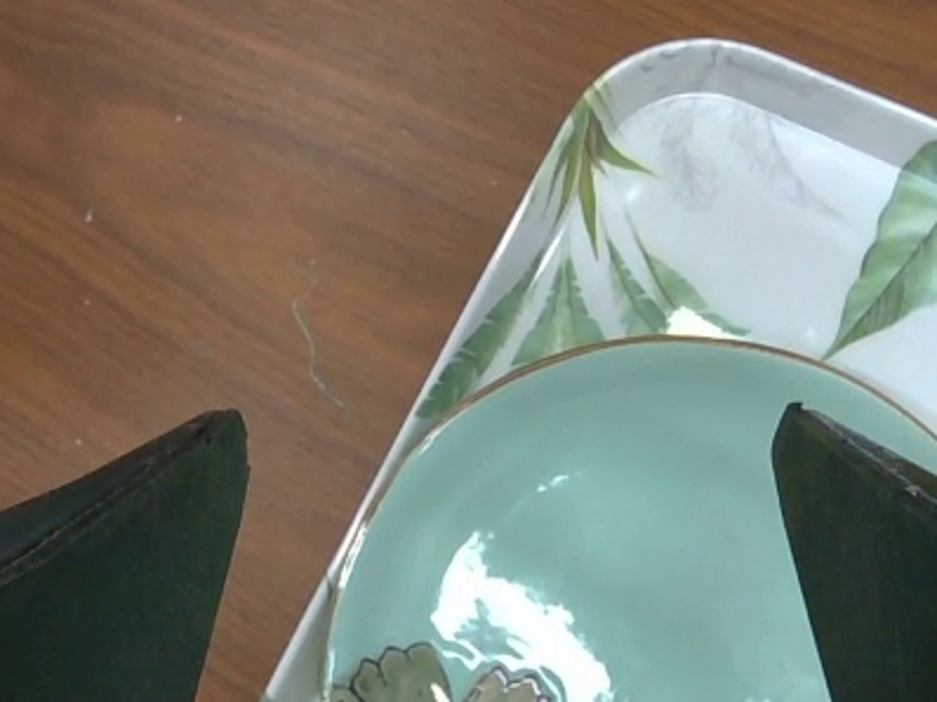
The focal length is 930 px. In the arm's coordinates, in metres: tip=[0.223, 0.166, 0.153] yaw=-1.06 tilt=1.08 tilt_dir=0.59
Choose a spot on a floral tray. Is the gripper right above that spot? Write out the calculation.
Floral tray: pixel (723, 194)
Spot straight below the gripper: (575, 460)
Error right in the image ~ 0.046 m
Error up in the image ~ 0.082 m
Image right, in the arm's axes = (cos(yaw), sin(yaw)) = (cos(-1.06), sin(-1.06)) = (0.489, -0.872)
Image up, in the arm's axes = (-sin(yaw), cos(yaw)) = (0.872, 0.489)
Move = error right * image right + error up * image up = 0.046 * (0.489, -0.872) + 0.082 * (0.872, 0.489) = (0.094, 0.000) m
Target = tip + move = (0.223, 0.166) + (0.094, 0.000) = (0.317, 0.166) m
Length of the move = sqrt(0.094**2 + 0.000**2) = 0.094 m
Lined up (within 0.02 m)? 0.094 >= 0.02, so no
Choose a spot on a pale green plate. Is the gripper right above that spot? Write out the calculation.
Pale green plate: pixel (573, 677)
Spot straight below the gripper: (575, 460)
Error right in the image ~ -0.002 m
Error up in the image ~ -0.062 m
Image right, in the arm's axes = (cos(yaw), sin(yaw)) = (cos(-1.06), sin(-1.06)) = (0.489, -0.872)
Image up, in the arm's axes = (-sin(yaw), cos(yaw)) = (0.872, 0.489)
Move = error right * image right + error up * image up = -0.002 * (0.489, -0.872) + (-0.062) * (0.872, 0.489) = (-0.055, -0.029) m
Target = tip + move = (0.223, 0.166) + (-0.055, -0.029) = (0.168, 0.137) m
Length of the move = sqrt((-0.055)**2 + (-0.029)**2) = 0.062 m
Lined up (within 0.02 m)? 0.062 >= 0.02, so no
